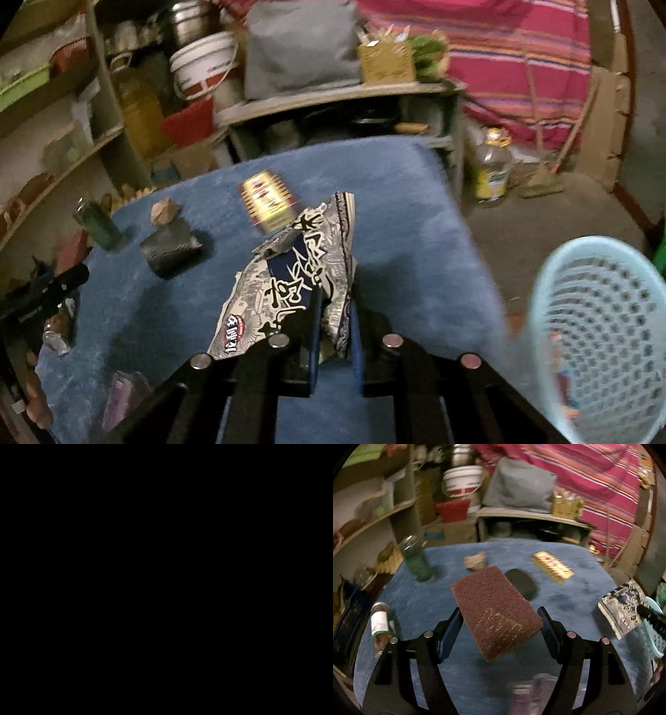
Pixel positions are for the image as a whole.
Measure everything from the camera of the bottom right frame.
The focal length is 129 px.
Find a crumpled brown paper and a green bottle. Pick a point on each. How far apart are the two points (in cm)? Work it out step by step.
Crumpled brown paper: at (475, 561), depth ≈ 31.4 cm
Green bottle: at (416, 562), depth ≈ 24.3 cm
Offset in the image plane ≈ 12.8 cm
Depth offset = 31.4 - 24.3 = 7.1 cm
Distance = sqrt(offset in the image plane^2 + depth offset^2) = sqrt(12.8^2 + 7.1^2) = 14.6 cm
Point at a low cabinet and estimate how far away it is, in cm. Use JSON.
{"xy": [531, 517], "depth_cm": 66.5}
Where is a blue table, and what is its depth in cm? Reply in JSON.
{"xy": [416, 598], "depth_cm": 26.1}
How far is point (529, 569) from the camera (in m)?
0.34
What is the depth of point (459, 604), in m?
0.11
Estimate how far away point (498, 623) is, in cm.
9.2
